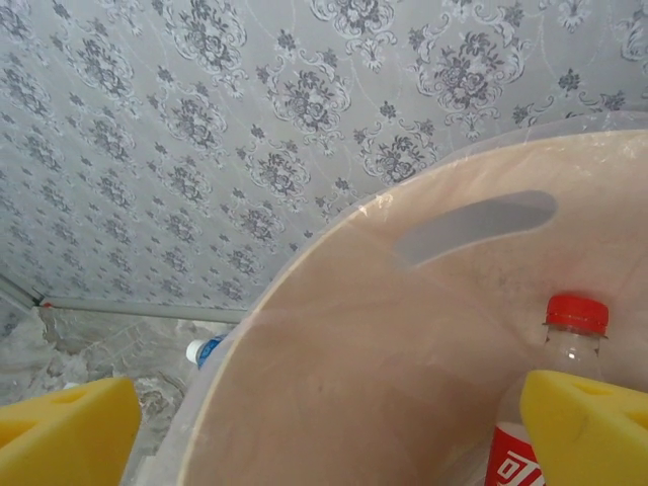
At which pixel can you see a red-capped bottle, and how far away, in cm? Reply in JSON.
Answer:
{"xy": [577, 314], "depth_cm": 22.3}

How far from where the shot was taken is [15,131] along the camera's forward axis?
1.426 ft

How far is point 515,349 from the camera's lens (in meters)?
0.27

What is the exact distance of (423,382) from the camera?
0.25 m

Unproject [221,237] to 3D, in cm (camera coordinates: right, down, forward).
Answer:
(-12.6, -0.7, 47.7)

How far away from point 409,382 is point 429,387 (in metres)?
0.02

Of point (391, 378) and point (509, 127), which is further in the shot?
point (509, 127)

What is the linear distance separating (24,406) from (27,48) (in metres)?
0.39

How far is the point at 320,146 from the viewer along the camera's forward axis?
33.5 centimetres

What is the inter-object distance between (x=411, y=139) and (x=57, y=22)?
298 millimetres

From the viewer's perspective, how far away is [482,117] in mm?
276

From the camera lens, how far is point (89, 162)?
440 mm

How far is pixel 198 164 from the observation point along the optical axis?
39.3 cm

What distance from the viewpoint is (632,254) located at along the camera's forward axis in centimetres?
19.7

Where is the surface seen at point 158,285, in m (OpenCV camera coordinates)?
(-0.266, 0.066, 0.627)

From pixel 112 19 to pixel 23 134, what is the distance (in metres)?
0.22

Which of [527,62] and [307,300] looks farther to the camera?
[527,62]

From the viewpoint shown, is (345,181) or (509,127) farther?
(345,181)
